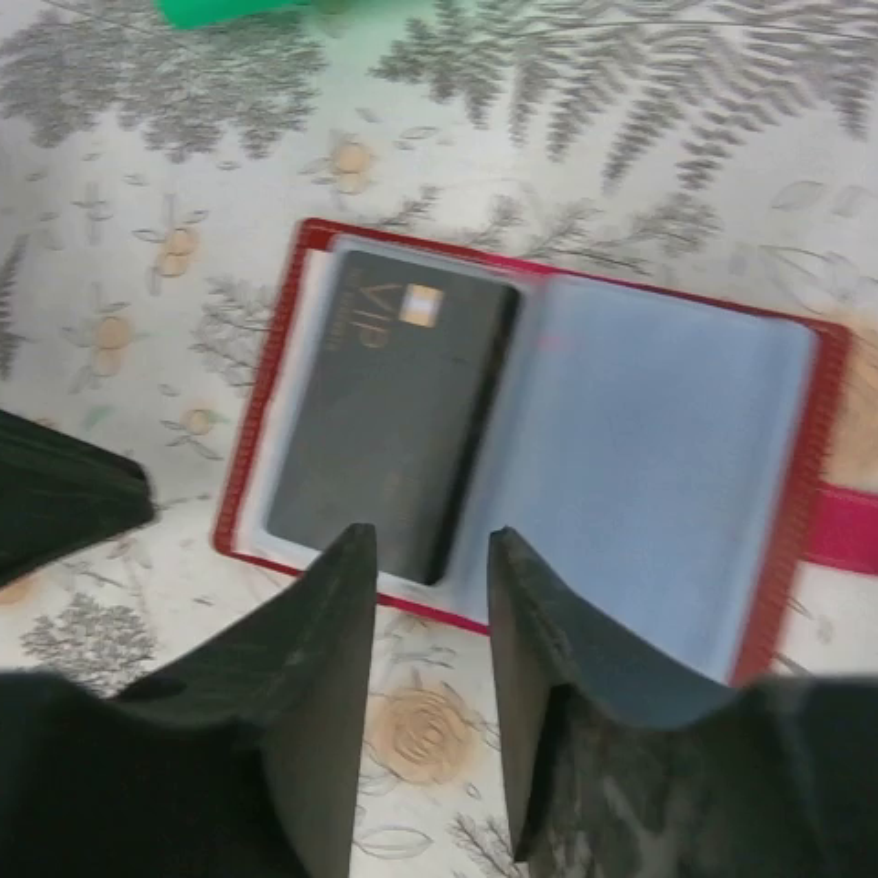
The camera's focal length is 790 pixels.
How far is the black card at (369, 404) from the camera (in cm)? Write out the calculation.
Real size ≈ 5.3 cm
Edges: (305, 386), (482, 438)
Size in the image = sqrt((482 - 305)^2 + (438 - 386)^2) = 184 px
Distance from the camera = focal length * real size / size in the image = 790 * 5.3 / 184 = 22.8 cm
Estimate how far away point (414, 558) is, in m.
0.217
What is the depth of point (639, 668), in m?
0.081
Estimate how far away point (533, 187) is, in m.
0.230
